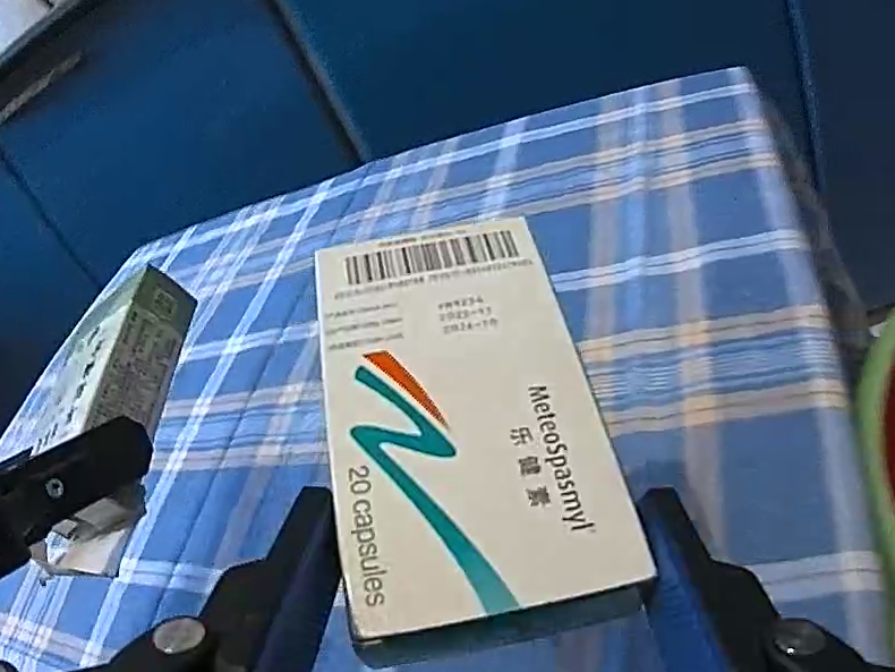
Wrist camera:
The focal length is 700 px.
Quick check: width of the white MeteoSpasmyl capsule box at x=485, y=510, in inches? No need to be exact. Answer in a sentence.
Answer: The white MeteoSpasmyl capsule box at x=485, y=510 has a width of 2 inches.
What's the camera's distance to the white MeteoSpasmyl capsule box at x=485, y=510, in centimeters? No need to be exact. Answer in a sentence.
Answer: Measured from the camera, the white MeteoSpasmyl capsule box at x=485, y=510 is 11 centimeters away.
